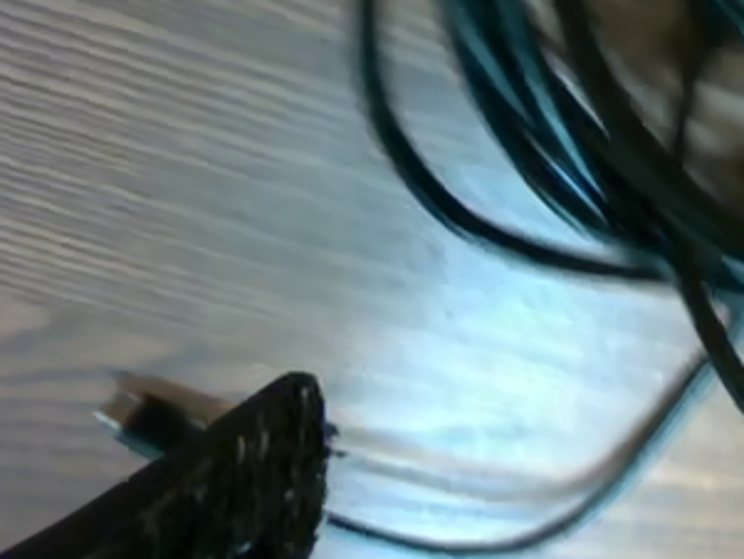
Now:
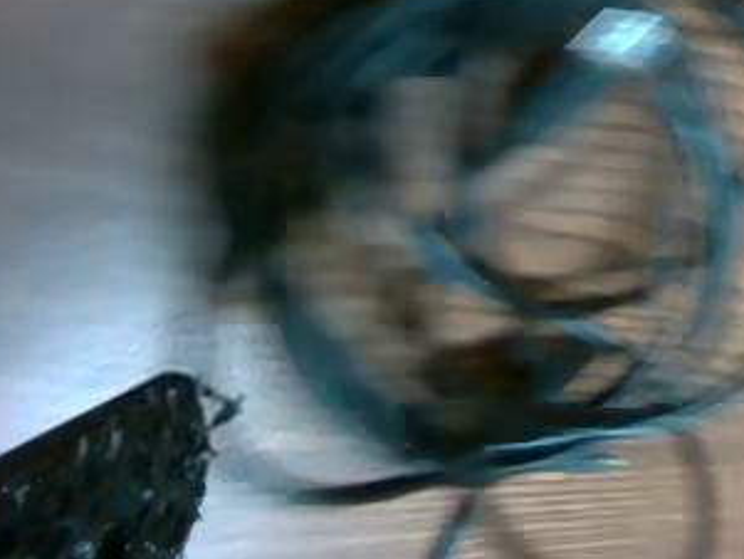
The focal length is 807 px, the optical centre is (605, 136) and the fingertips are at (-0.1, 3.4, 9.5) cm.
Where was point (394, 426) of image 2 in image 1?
[600, 189]
